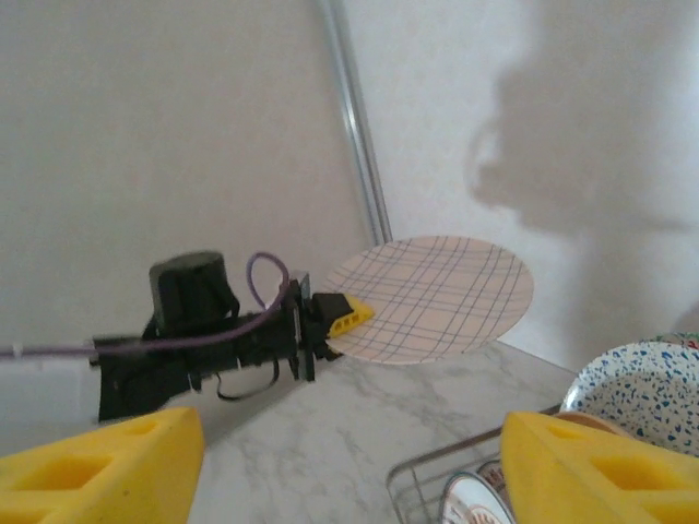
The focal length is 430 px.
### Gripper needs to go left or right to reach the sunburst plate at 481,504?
right

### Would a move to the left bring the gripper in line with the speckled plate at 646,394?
no

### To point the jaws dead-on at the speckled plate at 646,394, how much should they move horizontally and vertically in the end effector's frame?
28.1 cm to the right, 21.1 cm down

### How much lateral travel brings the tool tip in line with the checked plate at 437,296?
9.5 cm to the right

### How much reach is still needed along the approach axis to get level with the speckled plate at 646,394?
25.3 cm

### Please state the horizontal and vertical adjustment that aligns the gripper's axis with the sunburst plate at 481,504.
12.0 cm to the right, 29.7 cm down

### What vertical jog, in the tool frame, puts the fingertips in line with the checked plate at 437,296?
16.2 cm down

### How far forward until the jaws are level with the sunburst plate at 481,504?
20.0 cm

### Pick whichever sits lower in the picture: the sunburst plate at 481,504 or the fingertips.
the sunburst plate at 481,504

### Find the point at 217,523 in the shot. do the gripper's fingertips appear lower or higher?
higher

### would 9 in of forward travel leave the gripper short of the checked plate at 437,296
yes

